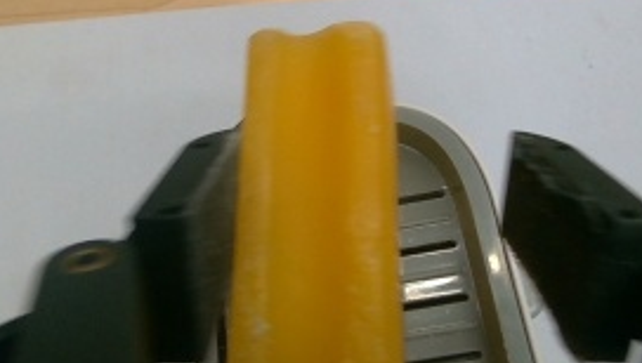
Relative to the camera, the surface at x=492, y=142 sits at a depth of 8.6in.
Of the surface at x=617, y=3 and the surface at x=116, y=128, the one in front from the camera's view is the surface at x=116, y=128.
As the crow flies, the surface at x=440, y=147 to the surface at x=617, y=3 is 7.0in.
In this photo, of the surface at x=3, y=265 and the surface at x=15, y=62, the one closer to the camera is the surface at x=3, y=265.
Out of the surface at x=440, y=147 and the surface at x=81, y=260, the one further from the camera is the surface at x=440, y=147.
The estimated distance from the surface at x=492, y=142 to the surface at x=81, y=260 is 7.2in.
